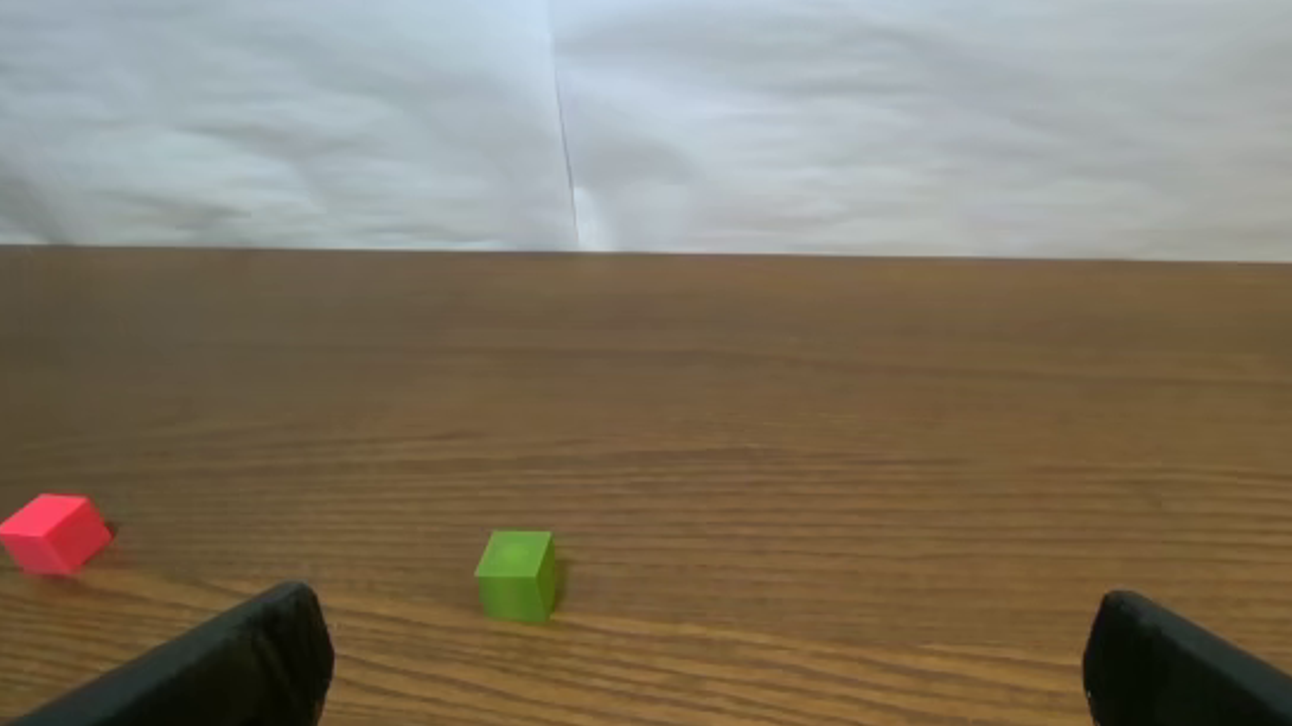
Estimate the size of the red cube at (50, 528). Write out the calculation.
Actual span ≈ 3.8 cm
Edges: (32, 504), (80, 568)
Apparent span = √((80 − 32)² + (568 − 504)²) = 80 px
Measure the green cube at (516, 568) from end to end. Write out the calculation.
Actual span ≈ 3.7 cm
Edges: (516, 532), (516, 620)
Apparent span = 620 − 532 = 88 px
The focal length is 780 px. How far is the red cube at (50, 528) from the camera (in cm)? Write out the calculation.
Distance from the camera = focal length × actual span ÷ apparent span = 780 × 3.8 ÷ 80 = 37.0 cm
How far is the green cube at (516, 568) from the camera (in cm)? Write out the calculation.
Distance from the camera = focal length × actual span ÷ apparent span = 780 × 3.7 ÷ 88 = 32.8 cm
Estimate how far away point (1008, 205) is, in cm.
59.6
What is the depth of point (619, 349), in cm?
52.5
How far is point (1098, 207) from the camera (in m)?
0.585
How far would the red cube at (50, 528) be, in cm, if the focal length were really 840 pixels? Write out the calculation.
Distance from the camera = focal length × actual span ÷ apparent span = 840 × 3.8 ÷ 80 = 39.9 cm
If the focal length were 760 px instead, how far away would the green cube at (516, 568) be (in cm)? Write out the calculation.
Distance from the camera = focal length × actual span ÷ apparent span = 760 × 3.7 ÷ 88 = 32.0 cm
